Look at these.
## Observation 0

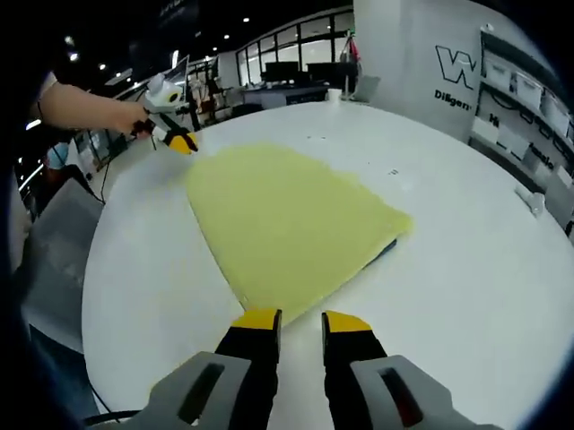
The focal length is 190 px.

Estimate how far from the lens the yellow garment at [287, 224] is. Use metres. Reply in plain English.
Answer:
0.217 m from the camera.
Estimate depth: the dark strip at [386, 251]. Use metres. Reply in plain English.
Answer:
Roughly 0.184 m.
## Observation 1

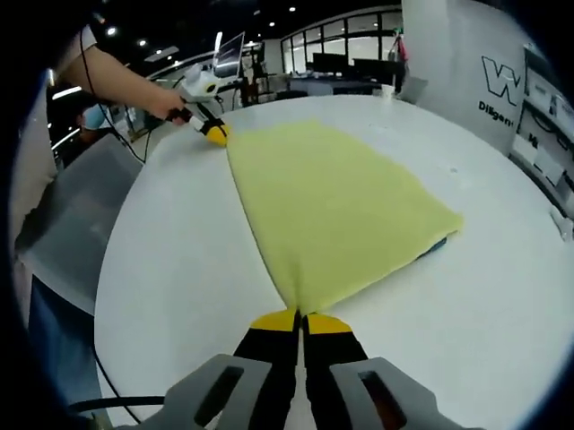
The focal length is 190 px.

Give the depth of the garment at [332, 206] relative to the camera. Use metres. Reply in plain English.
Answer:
Close to 0.189 m.
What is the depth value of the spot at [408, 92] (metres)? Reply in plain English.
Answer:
Around 1.510 m.
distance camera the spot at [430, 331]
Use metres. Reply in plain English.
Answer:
Maybe 0.100 m.
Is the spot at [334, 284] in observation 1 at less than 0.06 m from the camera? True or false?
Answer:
False.
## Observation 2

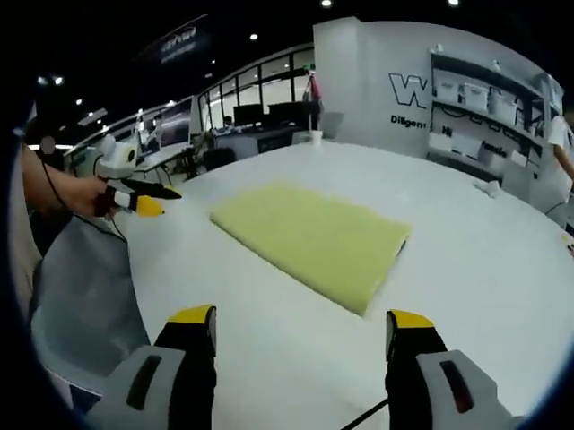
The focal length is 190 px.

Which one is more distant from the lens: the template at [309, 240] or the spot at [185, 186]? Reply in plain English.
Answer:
The spot at [185, 186] is further away.
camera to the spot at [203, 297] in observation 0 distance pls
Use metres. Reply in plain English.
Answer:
I'd estimate 0.158 m.
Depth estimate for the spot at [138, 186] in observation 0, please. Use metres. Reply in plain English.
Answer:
The camera is 0.353 m from the spot at [138, 186] in observation 0.
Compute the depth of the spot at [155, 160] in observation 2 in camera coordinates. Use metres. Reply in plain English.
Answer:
It's 0.637 m away.
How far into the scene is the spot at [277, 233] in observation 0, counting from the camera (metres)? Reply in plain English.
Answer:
About 0.209 m from the camera.
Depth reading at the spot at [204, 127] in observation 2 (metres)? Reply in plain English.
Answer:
That's 5.107 m.
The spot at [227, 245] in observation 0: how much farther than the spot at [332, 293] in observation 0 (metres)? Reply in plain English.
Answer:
Around 0.044 m deeper.
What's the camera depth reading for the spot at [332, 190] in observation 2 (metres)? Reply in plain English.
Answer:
Approximately 0.488 m.
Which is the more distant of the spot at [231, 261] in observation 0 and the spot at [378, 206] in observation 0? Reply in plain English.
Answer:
The spot at [378, 206] in observation 0.
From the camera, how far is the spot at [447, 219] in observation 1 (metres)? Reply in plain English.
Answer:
0.164 m from the camera.
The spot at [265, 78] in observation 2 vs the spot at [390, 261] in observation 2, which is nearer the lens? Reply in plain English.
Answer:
It looks like the spot at [390, 261] in observation 2 is nearer.
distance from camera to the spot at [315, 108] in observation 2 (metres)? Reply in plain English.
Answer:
Maybe 2.371 m.
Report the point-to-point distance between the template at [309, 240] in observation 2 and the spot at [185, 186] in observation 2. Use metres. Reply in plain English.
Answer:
~0.577 m
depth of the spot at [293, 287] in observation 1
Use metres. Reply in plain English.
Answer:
Estimated at 0.134 m.
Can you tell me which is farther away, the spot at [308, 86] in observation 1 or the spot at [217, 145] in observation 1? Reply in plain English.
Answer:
The spot at [308, 86] in observation 1 is the more distant one.
